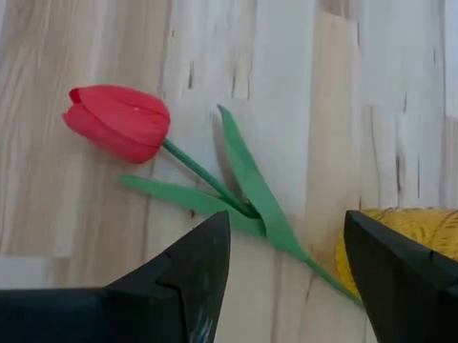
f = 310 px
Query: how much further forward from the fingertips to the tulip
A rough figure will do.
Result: Still 4 cm.
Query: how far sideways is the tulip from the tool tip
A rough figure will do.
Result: That's 7 cm left.
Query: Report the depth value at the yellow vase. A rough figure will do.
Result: 14 cm from the camera.
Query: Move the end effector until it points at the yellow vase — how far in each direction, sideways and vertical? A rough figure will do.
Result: 8 cm right and 2 cm down should do it.
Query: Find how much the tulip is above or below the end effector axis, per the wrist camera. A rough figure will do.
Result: Should be 3 cm up.
